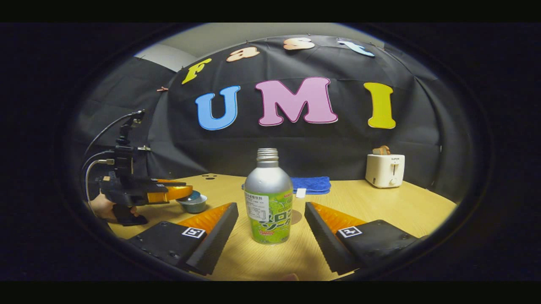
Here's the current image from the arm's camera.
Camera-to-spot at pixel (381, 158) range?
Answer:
Its depth is about 0.399 meters.
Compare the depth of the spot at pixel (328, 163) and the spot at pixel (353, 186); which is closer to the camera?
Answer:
The spot at pixel (353, 186) is nearer.
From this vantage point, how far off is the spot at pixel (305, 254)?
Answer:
About 0.162 meters.
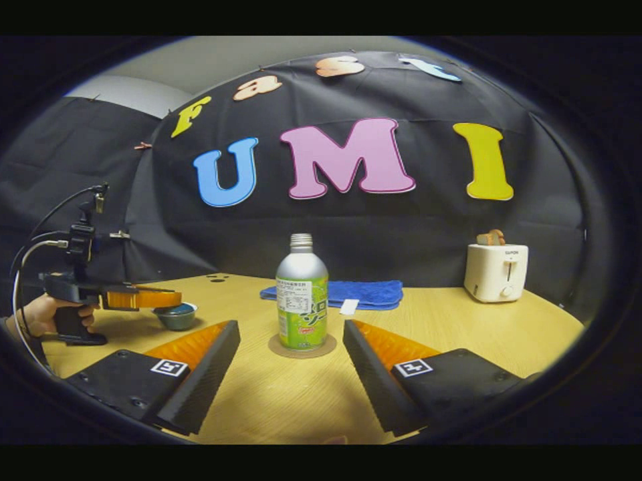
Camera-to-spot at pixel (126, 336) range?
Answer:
Its depth is about 0.195 meters.
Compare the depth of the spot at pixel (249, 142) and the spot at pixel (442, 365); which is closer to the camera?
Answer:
The spot at pixel (442, 365) is nearer.
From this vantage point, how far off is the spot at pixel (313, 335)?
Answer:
About 0.240 meters.
